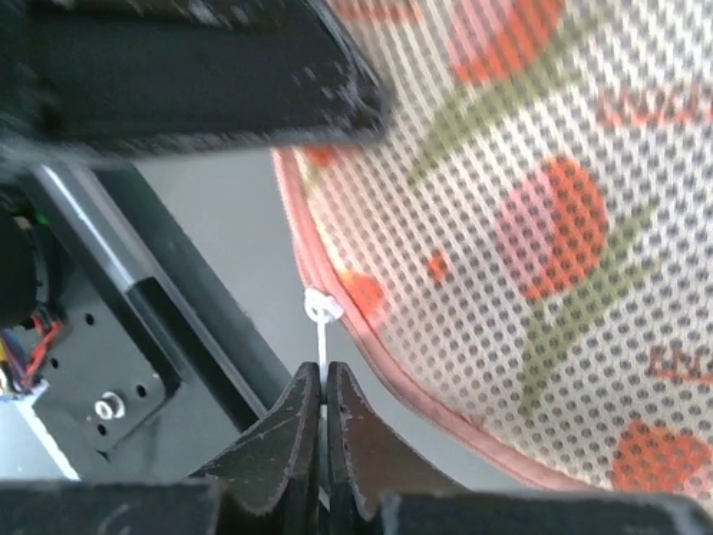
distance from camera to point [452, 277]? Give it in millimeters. 129 mm
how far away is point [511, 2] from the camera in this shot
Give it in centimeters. 11.7 cm
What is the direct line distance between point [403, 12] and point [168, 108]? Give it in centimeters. 5.7 cm
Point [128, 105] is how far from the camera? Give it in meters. 0.094 m
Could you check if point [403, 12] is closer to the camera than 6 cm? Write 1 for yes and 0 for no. 0
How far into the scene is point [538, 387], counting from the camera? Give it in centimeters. 12.4 cm
